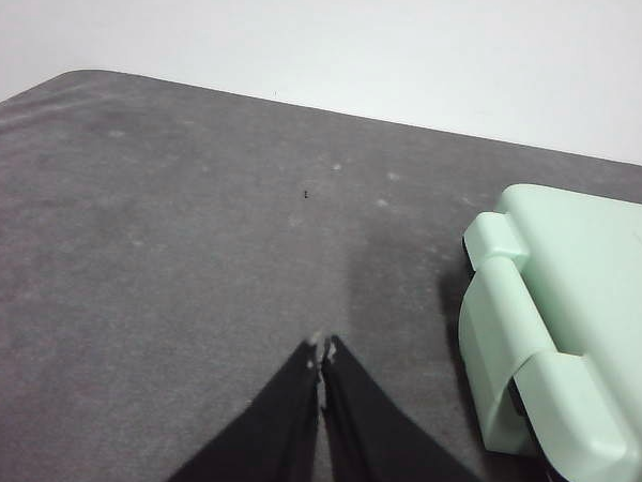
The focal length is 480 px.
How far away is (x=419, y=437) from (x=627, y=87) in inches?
29.81

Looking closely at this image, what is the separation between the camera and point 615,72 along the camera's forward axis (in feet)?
2.160

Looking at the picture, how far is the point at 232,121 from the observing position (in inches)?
23.76

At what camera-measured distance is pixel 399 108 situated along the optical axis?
0.703 m

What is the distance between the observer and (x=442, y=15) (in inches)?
24.87

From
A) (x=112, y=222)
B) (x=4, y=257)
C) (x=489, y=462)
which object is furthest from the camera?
(x=112, y=222)

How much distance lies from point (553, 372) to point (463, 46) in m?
0.559

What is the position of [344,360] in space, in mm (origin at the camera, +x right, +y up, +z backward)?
(5, -25, -104)

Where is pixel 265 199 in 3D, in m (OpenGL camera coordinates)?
(-0.051, 0.038, -0.446)

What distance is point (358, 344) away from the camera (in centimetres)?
30.7

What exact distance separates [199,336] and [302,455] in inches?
8.32

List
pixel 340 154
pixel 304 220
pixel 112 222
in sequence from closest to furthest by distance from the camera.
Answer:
1. pixel 112 222
2. pixel 304 220
3. pixel 340 154

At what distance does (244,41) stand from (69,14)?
0.781 feet

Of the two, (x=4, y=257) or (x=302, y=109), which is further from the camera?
(x=302, y=109)

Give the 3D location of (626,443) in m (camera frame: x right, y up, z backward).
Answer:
(0.106, -0.070, -0.169)

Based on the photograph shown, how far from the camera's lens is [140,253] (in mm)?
348

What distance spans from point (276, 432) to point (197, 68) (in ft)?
2.258

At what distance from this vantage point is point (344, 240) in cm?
40.9

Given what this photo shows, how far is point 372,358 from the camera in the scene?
299 mm

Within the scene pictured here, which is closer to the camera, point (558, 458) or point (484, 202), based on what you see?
point (558, 458)

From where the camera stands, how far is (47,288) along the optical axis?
30.3cm

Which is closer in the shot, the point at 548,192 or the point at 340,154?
the point at 548,192

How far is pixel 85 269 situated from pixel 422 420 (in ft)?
0.763
